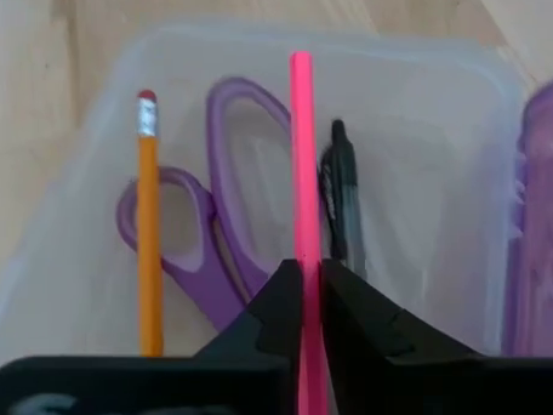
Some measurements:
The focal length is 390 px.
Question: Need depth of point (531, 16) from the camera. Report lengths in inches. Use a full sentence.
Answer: Seen from the camera, point (531, 16) lies at a depth of 6.7 inches.

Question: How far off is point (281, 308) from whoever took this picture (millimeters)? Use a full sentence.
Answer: The depth of point (281, 308) is 75 millimeters.

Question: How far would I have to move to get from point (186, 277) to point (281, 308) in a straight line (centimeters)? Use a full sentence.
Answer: Between point (186, 277) and point (281, 308), the distance is 6.4 centimeters.

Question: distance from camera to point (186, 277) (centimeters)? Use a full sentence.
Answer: Point (186, 277) appears at a camera distance of 13.0 centimeters.

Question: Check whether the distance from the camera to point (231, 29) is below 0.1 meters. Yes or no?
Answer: no

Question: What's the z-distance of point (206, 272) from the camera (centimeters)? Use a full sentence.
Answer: Point (206, 272) is at a depth of 13.0 centimeters.

